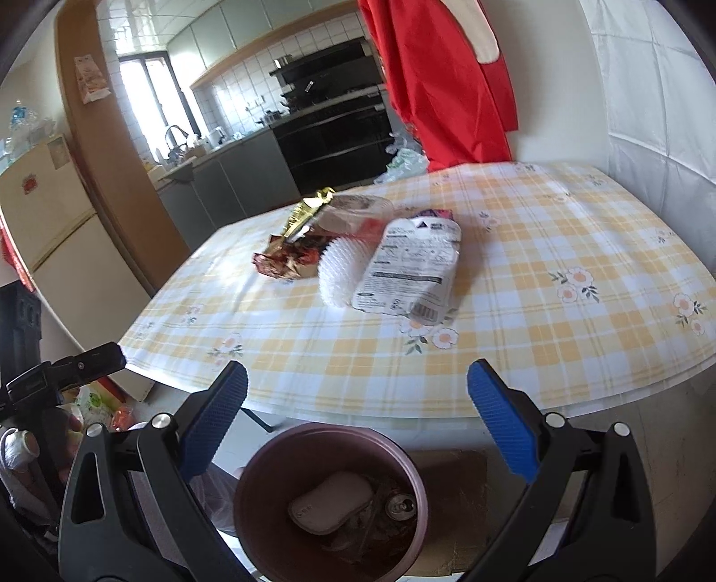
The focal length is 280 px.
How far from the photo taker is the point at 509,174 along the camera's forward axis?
518 mm

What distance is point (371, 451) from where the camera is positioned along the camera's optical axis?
349 mm

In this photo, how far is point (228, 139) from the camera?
2.11 m

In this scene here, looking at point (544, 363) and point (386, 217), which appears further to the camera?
point (386, 217)

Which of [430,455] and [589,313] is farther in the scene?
[430,455]

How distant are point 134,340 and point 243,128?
2.70 m

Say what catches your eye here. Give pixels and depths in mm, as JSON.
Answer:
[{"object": "checked tabletop", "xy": [537, 331], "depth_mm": 232}]

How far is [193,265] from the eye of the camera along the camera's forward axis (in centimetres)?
69.3

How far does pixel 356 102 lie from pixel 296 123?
494 millimetres

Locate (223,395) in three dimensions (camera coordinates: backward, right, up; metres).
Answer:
(-0.087, -0.050, -0.040)

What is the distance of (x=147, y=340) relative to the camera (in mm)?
459

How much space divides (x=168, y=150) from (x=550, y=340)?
276.8 cm

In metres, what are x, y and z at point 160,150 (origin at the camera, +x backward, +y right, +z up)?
(-1.745, -1.754, 1.204)

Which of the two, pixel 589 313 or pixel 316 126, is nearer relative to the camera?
pixel 589 313

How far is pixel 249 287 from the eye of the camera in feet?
1.56

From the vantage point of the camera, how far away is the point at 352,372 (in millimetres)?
272

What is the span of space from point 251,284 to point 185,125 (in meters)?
2.80

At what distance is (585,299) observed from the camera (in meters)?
0.23
